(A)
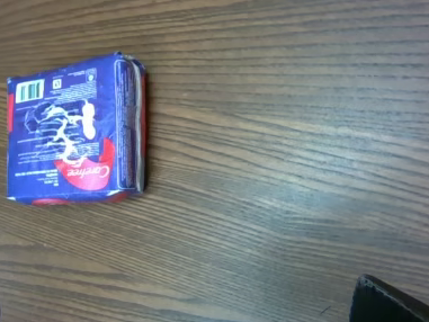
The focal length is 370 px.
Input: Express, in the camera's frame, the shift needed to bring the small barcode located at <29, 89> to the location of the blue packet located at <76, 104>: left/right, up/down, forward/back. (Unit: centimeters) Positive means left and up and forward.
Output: [-4.9, -1.7, -2.3]
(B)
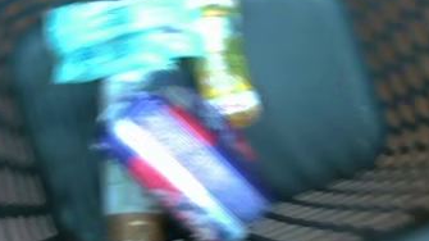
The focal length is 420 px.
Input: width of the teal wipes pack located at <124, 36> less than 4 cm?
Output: no
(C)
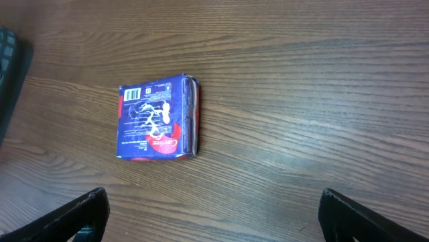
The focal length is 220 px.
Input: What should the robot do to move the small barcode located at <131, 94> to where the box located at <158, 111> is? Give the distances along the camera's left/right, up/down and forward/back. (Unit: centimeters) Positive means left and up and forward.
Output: [-4.9, -2.7, -2.7]
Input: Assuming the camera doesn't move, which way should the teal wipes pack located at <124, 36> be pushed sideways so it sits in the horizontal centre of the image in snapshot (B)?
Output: right
